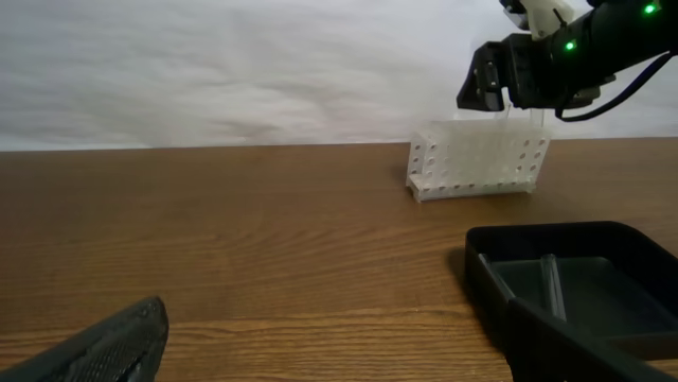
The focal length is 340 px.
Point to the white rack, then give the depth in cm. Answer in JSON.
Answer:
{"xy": [478, 160], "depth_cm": 46.0}

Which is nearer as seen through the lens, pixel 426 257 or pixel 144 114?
pixel 426 257

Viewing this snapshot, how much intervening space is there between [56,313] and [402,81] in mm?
552

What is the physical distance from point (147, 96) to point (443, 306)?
548 mm

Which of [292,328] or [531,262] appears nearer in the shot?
[292,328]

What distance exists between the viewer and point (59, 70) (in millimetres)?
538

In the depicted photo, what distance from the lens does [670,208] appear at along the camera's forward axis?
1.522 ft

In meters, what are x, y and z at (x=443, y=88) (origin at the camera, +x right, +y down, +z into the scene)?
(0.196, -0.181, 0.600)

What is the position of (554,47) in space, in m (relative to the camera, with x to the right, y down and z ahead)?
(0.202, -0.131, 0.309)

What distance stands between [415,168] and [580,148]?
0.392 m

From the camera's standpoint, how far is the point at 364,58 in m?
0.563

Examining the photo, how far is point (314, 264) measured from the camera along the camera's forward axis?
0.364 meters

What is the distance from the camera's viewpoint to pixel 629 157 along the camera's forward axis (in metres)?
0.605

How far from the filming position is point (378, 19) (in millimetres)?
535

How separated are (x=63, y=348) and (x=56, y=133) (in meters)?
0.684

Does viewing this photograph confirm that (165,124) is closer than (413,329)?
No

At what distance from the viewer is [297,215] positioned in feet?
1.446

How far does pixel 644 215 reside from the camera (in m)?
0.448
